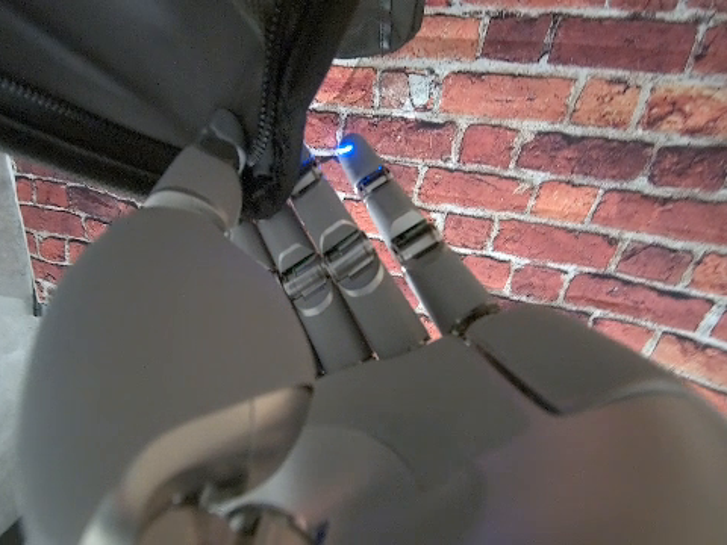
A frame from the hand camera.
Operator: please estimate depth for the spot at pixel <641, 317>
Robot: approximately 66.9cm
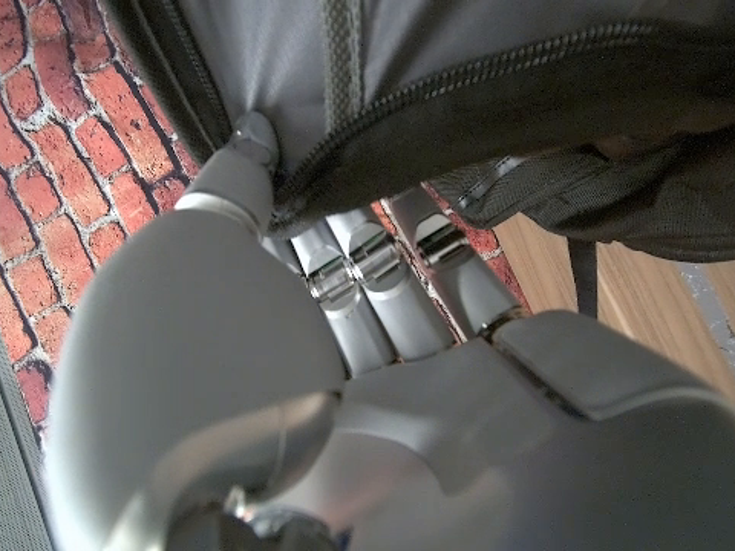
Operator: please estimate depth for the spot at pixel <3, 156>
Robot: approximately 52.6cm
